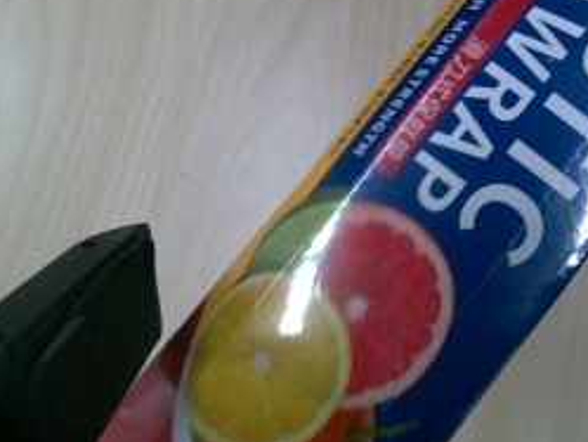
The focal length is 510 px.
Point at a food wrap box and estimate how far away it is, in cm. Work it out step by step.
Pixel: (312, 384)
Edges: (349, 128), (561, 291)
Span in the image = sqrt((561 - 349)^2 + (291 - 128)^2) = 267 px
True span ≈ 4.8 cm
Distance from the camera = focal length * true span / span in the image = 510 * 4.8 / 267 = 9.2 cm
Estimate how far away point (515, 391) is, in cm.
20.5
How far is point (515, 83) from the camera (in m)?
0.093
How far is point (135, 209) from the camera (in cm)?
22.2
